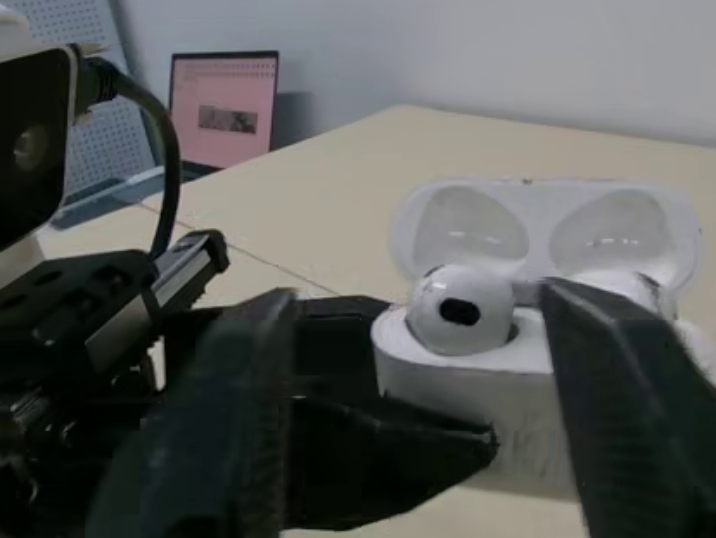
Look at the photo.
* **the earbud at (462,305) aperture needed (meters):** 0.018
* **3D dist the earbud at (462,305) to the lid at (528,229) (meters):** 0.020
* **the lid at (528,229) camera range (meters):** 0.122
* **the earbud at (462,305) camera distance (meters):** 0.114
